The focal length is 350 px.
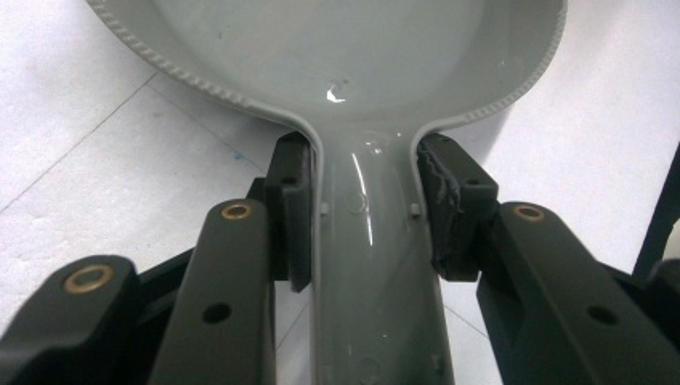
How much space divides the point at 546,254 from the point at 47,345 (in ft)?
0.27

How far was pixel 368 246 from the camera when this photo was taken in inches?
3.54

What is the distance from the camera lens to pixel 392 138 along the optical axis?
104 millimetres

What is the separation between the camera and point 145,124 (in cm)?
12.2

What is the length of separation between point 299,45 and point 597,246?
148 mm

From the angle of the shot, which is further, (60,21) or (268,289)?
(60,21)

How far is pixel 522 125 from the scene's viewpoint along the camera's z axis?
0.505 ft

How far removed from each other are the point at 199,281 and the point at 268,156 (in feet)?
0.24

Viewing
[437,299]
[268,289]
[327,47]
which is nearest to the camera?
[268,289]

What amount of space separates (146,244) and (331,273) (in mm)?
65

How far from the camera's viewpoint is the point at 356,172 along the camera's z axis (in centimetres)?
9.8

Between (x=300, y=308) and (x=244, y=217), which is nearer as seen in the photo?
(x=244, y=217)

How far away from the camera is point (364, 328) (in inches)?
3.25

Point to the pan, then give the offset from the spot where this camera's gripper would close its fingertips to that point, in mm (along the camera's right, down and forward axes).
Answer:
(353, 48), offset (1, -53, 32)

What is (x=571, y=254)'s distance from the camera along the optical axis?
6.6 cm

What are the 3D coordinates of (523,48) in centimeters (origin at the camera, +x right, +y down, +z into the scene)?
(6.9, -5.4, 13.1)

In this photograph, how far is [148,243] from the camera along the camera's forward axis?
0.367 feet

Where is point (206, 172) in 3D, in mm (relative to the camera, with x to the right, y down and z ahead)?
(-47, -7, 121)
